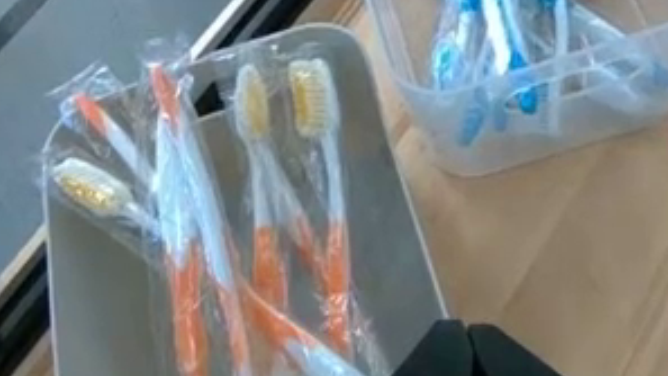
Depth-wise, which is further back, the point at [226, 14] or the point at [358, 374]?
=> the point at [226, 14]
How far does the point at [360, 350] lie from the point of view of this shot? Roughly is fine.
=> 11 inches
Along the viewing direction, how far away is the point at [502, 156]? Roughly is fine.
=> 13 inches
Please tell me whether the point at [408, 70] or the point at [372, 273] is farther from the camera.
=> the point at [408, 70]
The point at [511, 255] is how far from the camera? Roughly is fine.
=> 13 inches
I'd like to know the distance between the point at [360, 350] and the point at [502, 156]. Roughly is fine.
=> 4 inches
